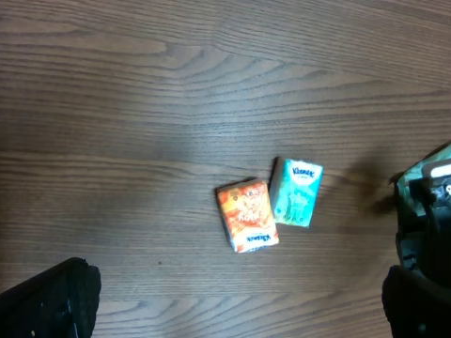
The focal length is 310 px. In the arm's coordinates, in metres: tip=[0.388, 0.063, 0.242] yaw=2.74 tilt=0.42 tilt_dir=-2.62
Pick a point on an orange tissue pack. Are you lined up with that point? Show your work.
Orange tissue pack: pixel (244, 205)
Going straight down, the gripper lands at: (179, 172)
Error right in the picture ≈ 0.065 m
Error up in the picture ≈ -0.033 m
Picture right, in the arm's axes = (cos(yaw), sin(yaw)) = (cos(2.74), sin(2.74)) = (-0.920, 0.391)
Picture up, in the arm's axes = (-sin(yaw), cos(yaw)) = (-0.391, -0.920)
Move = error right × picture right + error up × picture up = 0.065 × (-0.920, 0.391) + (-0.033) × (-0.391, -0.920) = (-0.047, 0.056) m
Target = tip + move = (0.388, 0.063) + (-0.047, 0.056) = (0.341, 0.119) m
Length of the move = √((-0.047)² + 0.056²) = 0.073 m
Lined up (within 0.02 m)? 0.073 ≥ 0.02, so no
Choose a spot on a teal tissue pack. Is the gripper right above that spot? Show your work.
Teal tissue pack: pixel (297, 175)
Going straight down, the gripper lands at: (179, 172)
Error right in the picture ≈ 0.126 m
Error up in the picture ≈ -0.002 m
Picture right, in the arm's axes = (cos(yaw), sin(yaw)) = (cos(2.74), sin(2.74)) = (-0.920, 0.391)
Picture up, in the arm's axes = (-sin(yaw), cos(yaw)) = (-0.391, -0.920)
Move = error right × picture right + error up × picture up = 0.126 × (-0.920, 0.391) + (-0.002) × (-0.391, -0.920) = (-0.115, 0.051) m
Target = tip + move = (0.388, 0.063) + (-0.115, 0.051) = (0.273, 0.114) m
Length of the move = √((-0.115)² + 0.051²) = 0.126 m
Lined up (within 0.02 m)? 0.126 ≥ 0.02, so no
